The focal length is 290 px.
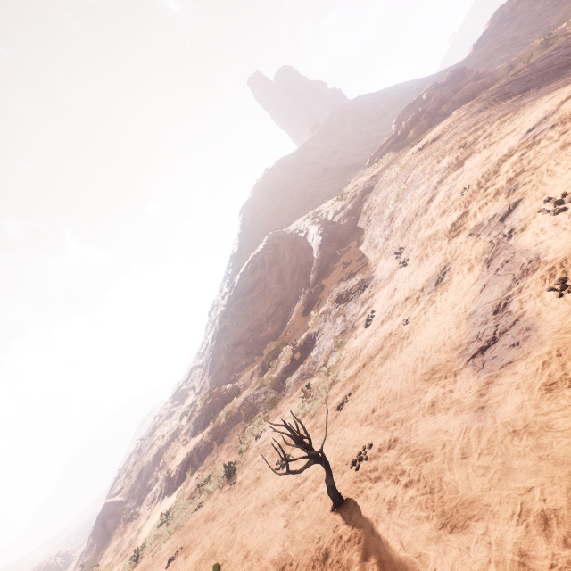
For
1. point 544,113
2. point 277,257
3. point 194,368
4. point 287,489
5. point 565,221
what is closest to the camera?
point 565,221

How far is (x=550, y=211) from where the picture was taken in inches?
239

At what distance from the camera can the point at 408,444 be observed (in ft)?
16.7

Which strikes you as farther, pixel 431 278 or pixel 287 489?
pixel 431 278

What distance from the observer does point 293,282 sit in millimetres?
23391

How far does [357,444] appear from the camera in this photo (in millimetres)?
6484

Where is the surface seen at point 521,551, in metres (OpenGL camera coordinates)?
(2.22, -2.50, -2.68)

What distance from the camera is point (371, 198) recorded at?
18484 mm

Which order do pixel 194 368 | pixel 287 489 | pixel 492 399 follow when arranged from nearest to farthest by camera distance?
pixel 492 399 < pixel 287 489 < pixel 194 368

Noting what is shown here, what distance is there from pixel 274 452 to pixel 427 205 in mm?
11824

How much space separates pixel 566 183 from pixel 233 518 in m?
12.7

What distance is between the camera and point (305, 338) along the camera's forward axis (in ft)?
53.0

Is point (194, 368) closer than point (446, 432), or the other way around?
point (446, 432)

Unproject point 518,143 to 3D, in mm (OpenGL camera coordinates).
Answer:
(7508, 4579, -9188)

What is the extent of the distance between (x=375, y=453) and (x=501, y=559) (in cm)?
300

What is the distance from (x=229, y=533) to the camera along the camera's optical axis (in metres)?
8.25

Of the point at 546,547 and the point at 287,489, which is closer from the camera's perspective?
the point at 546,547

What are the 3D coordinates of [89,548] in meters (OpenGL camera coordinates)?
(-21.92, -29.41, -31.95)

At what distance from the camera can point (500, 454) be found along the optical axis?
3598mm

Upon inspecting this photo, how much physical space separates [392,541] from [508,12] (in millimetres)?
71847

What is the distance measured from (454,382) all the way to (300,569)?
4223 millimetres

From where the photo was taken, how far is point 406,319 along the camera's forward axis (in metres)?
8.92

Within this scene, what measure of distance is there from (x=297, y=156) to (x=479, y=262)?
53710 millimetres
